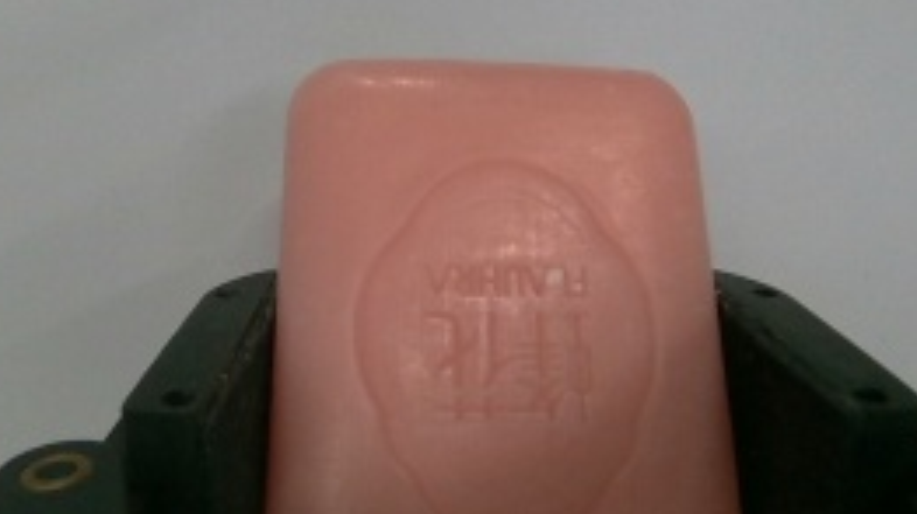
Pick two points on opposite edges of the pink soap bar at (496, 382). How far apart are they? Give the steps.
Physical span ≈ 4.8 cm
Edge pixels: (274, 382), (719, 382)
Span in the image = 719 − 274 = 445 px
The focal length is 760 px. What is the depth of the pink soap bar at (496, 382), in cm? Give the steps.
Distance from the camera = focal length × physical span ÷ span in the image = 760 × 4.8 ÷ 445 = 8.2 cm
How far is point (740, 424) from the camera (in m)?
0.08
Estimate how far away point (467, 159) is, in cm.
8.5
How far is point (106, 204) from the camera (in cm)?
11.8
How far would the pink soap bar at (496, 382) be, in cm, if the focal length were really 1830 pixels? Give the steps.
Distance from the camera = focal length × physical span ÷ span in the image = 1830 × 4.8 ÷ 445 = 19.7 cm
